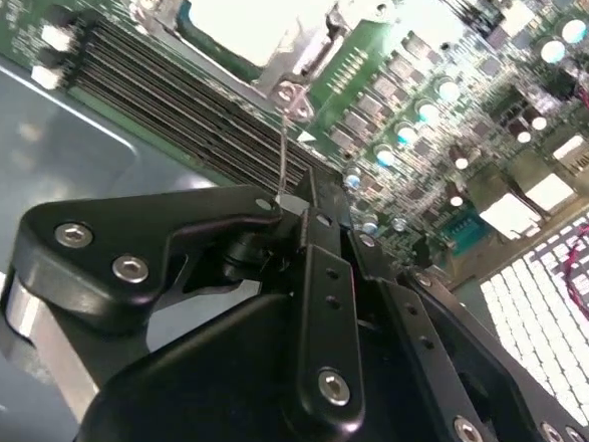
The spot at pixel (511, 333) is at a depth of 6.8in.
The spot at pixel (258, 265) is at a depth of 4.5in.
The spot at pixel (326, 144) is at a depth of 8.0in.
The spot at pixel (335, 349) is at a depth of 2.9in.
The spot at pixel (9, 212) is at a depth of 9.1in.
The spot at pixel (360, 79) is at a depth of 7.1in.
